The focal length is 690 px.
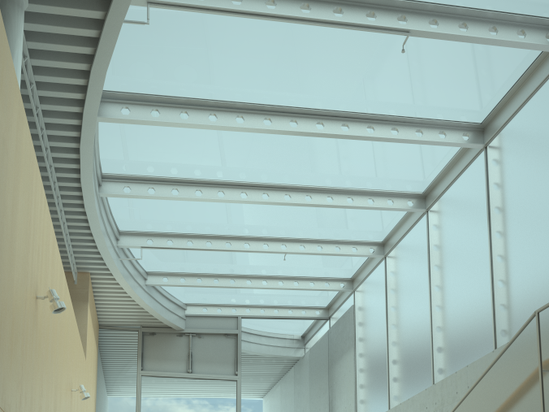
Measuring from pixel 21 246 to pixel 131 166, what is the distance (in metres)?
4.58

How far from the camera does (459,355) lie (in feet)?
28.2

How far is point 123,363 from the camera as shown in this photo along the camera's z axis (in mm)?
13568

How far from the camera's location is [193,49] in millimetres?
7488

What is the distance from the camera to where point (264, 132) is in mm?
8380

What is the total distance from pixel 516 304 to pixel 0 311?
540 centimetres

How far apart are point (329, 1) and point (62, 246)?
532 centimetres

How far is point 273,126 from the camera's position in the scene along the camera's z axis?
330 inches

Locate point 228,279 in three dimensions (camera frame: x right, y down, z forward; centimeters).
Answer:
(-85, 129, 1297)

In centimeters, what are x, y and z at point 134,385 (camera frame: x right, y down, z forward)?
(-279, 337, 1341)

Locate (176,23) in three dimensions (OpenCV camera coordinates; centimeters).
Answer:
(-86, -153, 717)

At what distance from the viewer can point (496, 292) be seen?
26.1ft

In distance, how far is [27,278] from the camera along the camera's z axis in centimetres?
507

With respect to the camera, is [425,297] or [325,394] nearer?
[425,297]

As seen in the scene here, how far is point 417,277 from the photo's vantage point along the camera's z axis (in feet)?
34.0

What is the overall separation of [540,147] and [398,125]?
174 cm

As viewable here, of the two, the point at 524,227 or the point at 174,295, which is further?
the point at 174,295

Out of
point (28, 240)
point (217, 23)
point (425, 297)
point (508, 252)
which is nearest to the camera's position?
point (28, 240)

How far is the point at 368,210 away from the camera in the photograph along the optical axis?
426 inches

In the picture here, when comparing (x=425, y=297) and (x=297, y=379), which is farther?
(x=297, y=379)

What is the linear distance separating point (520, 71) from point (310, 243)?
15.1ft

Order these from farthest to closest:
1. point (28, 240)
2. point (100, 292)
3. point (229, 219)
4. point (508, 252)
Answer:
point (100, 292), point (229, 219), point (508, 252), point (28, 240)

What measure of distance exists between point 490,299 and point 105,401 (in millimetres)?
8157
